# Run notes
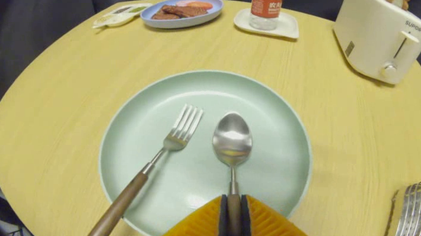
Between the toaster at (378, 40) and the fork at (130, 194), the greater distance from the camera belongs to the toaster.
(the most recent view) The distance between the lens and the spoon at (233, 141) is 18 centimeters.
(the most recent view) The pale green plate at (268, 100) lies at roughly 20 centimeters from the camera.
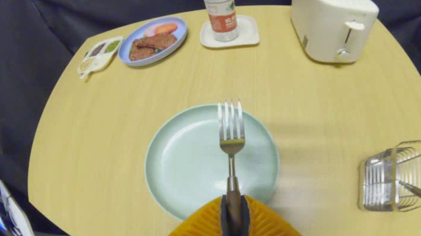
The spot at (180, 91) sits 37 centimeters from the camera.
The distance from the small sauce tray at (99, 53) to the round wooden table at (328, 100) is 64 centimeters.
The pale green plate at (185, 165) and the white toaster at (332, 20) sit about 36 centimeters from each other.
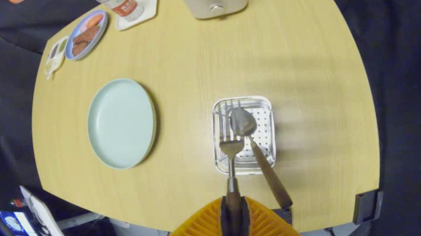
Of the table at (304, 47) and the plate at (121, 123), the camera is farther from the plate.
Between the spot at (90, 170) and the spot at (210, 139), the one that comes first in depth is the spot at (210, 139).
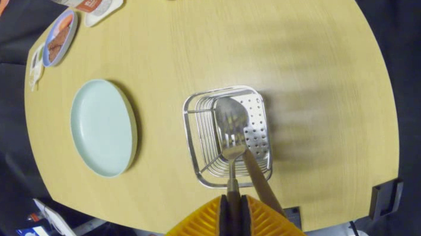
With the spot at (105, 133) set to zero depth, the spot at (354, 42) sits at -14 centimeters.
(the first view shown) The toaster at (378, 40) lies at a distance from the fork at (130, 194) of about 39 centimeters.
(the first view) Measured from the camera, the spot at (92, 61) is 31 centimeters away.
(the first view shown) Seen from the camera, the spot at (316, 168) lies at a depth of 17 centimeters.
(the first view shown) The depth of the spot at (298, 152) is 16 centimeters.
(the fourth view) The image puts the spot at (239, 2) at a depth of 26 centimeters.
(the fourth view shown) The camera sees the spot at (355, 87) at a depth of 21 centimeters.
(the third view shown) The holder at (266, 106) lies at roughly 31 centimeters from the camera.
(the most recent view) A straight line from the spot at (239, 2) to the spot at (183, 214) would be 44 centimeters long.
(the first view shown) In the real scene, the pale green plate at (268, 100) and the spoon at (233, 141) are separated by 7 centimeters, point to point.
